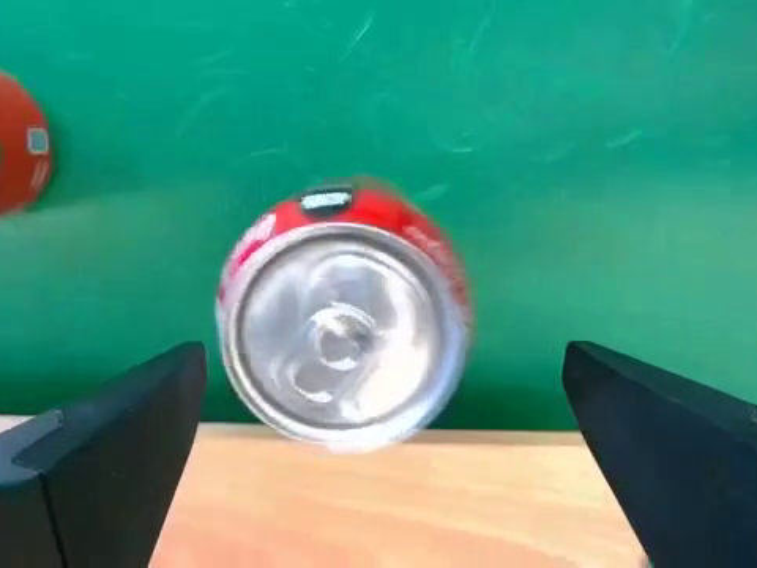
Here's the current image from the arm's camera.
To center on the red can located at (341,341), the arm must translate left.
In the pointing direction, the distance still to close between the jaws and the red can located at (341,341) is 1.1 cm.
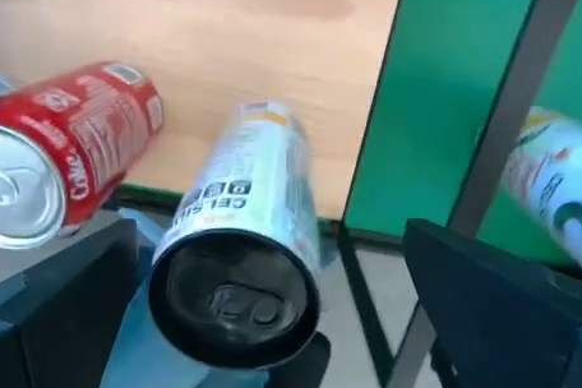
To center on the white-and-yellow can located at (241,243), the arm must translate left.
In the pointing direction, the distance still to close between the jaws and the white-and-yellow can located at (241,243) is 1.7 cm.
